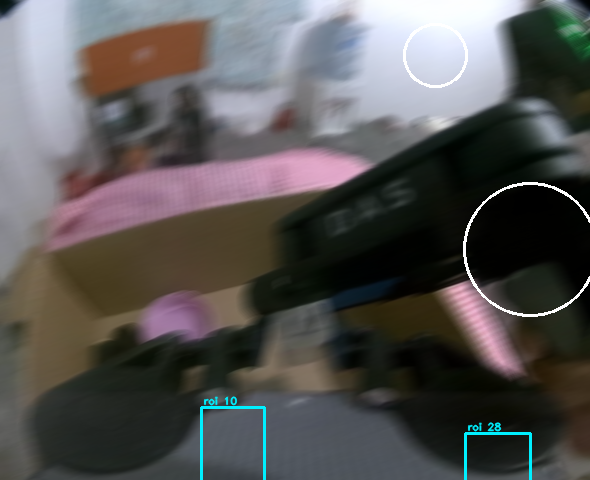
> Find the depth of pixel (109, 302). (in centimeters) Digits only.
24.1
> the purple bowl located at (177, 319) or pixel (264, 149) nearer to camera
purple bowl located at (177, 319)
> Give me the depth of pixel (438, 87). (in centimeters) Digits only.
175.8
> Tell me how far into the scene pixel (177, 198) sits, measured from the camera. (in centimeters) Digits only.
38.6
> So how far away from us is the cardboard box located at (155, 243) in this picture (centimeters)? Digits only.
22.3
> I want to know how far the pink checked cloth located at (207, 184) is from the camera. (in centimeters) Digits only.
41.0
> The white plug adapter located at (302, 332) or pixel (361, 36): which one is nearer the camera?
white plug adapter located at (302, 332)
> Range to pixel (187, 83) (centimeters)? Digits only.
84.8
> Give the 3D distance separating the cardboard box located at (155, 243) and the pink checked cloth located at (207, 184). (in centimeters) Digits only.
21.2
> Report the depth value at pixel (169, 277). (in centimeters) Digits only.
25.7
